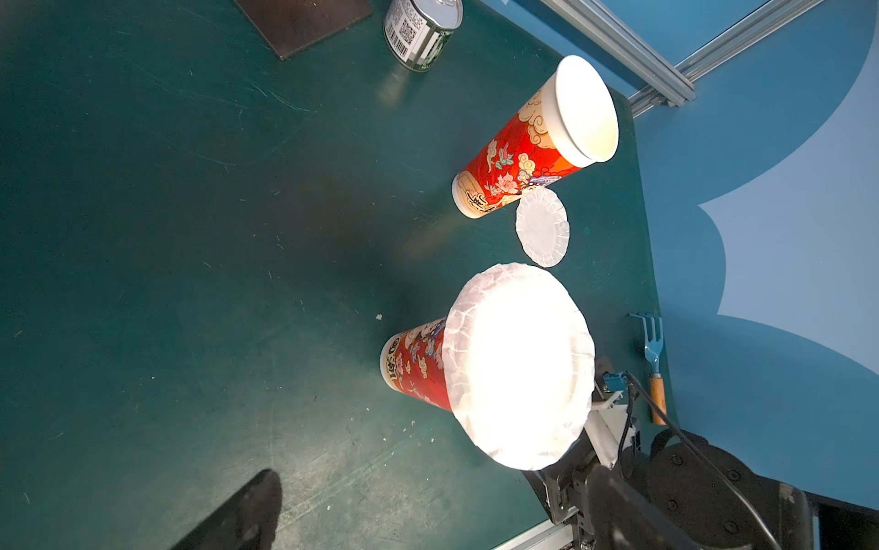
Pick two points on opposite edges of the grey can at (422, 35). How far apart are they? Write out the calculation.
True span ≈ 7.8 cm
Edge pixels: (385, 35), (449, 35)
Span in the image = 449 − 385 = 64 px
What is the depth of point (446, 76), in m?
0.415
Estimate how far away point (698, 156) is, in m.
0.634
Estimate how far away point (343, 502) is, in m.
0.285
